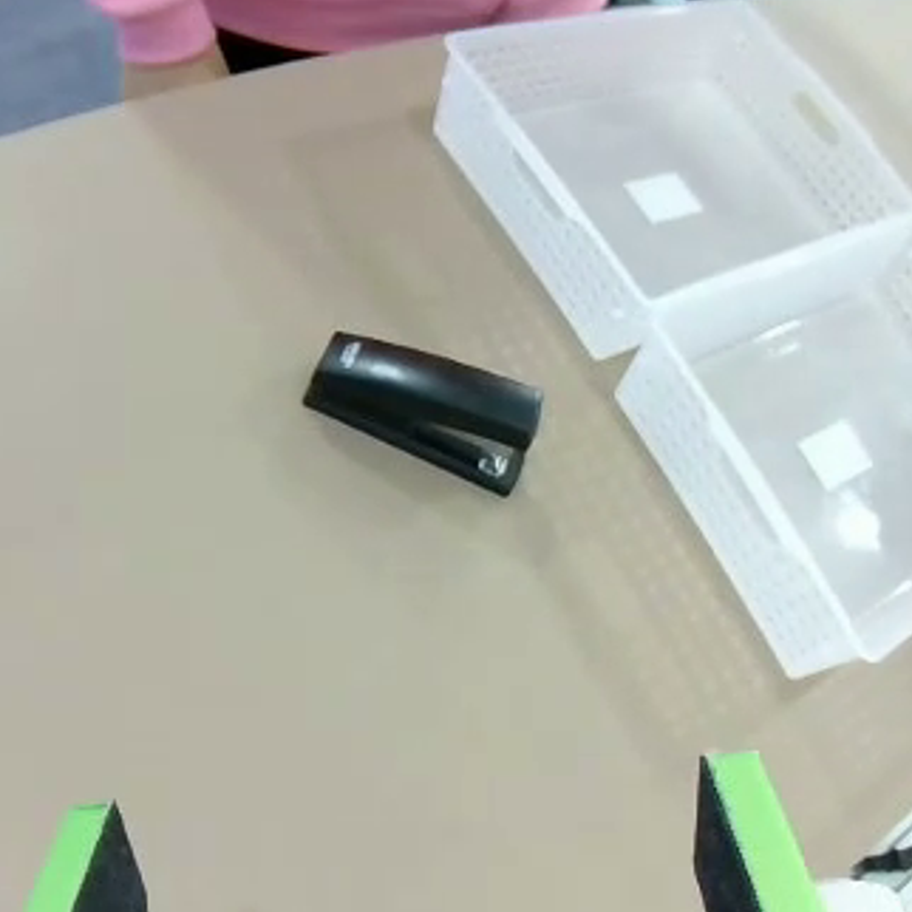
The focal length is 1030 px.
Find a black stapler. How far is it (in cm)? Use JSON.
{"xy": [460, 417], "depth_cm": 49.6}
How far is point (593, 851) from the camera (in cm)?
46.5
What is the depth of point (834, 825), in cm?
49.2
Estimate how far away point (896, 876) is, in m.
0.621
